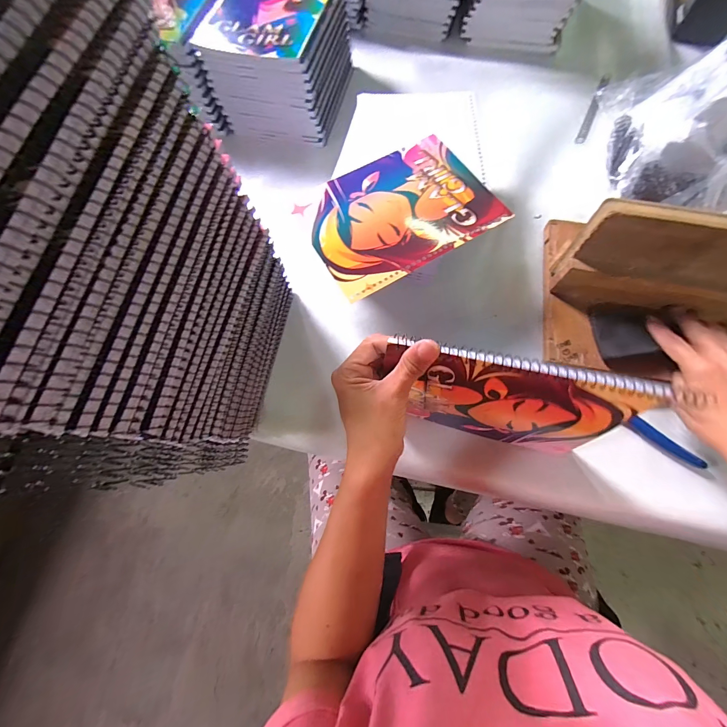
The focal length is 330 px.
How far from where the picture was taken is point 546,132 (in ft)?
1.63

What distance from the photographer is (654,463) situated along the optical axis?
0.35m

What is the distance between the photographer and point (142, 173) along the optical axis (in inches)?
6.30

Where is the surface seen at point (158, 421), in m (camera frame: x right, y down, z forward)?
(-0.123, 0.035, 0.200)

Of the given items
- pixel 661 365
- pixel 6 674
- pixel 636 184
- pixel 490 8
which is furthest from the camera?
pixel 6 674

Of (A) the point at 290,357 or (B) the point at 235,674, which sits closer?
(A) the point at 290,357

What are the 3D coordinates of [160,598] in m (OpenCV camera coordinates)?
(-0.609, 0.703, 1.013)

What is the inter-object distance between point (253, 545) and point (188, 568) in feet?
0.66

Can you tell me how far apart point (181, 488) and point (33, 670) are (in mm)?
561

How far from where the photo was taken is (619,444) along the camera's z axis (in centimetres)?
35.4

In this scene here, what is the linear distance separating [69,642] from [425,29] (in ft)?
5.63

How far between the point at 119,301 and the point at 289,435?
0.797 ft

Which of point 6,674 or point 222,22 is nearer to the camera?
point 222,22

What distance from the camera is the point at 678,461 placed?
345 millimetres

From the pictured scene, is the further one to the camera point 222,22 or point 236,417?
point 222,22

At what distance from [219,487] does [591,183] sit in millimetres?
1189

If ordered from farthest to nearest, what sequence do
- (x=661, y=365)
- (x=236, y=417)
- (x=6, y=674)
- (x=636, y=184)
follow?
1. (x=6, y=674)
2. (x=636, y=184)
3. (x=661, y=365)
4. (x=236, y=417)

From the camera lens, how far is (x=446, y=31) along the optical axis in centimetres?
56.4

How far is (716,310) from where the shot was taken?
360mm

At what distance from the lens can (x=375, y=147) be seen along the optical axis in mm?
378

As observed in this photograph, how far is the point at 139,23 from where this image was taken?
14.2cm

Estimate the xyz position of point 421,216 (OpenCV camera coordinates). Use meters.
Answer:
(0.061, -0.155, 0.345)

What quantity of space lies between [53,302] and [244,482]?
1074 millimetres
